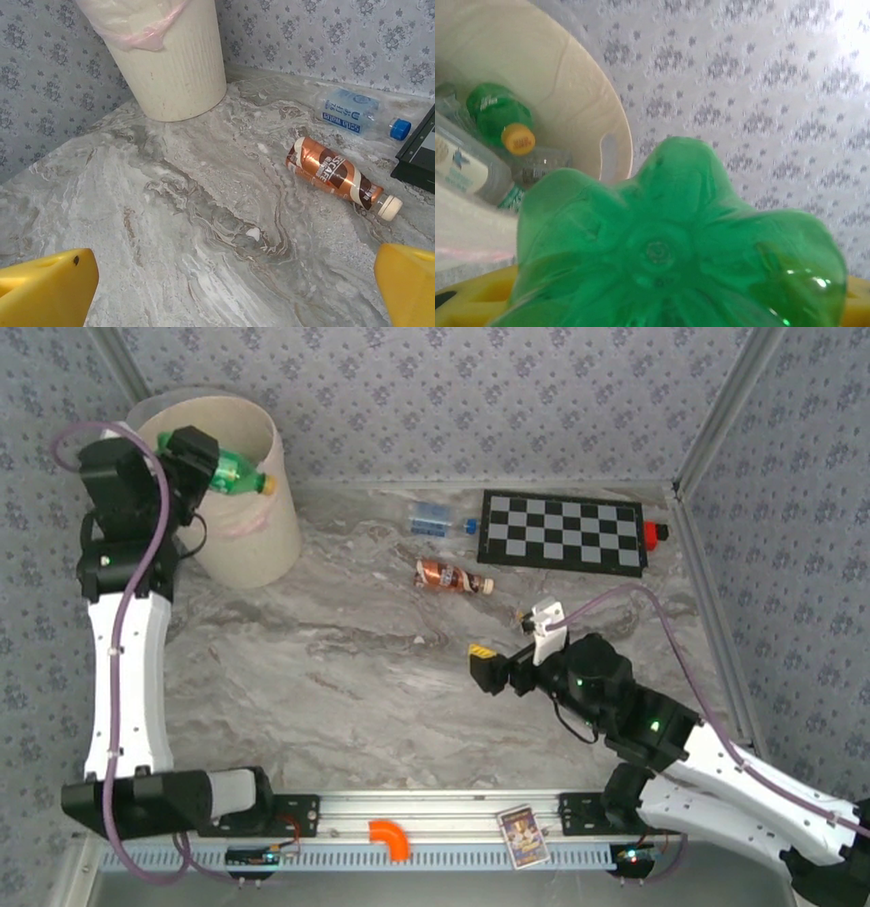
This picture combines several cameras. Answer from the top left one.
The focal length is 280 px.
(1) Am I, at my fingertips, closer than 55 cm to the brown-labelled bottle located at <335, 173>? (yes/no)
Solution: Yes
